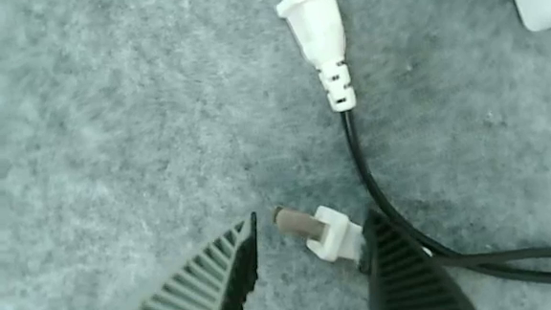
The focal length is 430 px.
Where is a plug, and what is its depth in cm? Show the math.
Position in the image: (309, 9)
Edges: (289, 25), (340, 17)
Span in the image = sqrt((340 - 289)^2 + (25 - 17)^2) = 52 px
Real span ≈ 1.4 cm
Distance = focal length * real span / span in the image = 430 * 1.4 / 52 = 11.6 cm
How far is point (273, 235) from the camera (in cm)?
13.2
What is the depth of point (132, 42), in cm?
12.0
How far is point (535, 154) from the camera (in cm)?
13.5
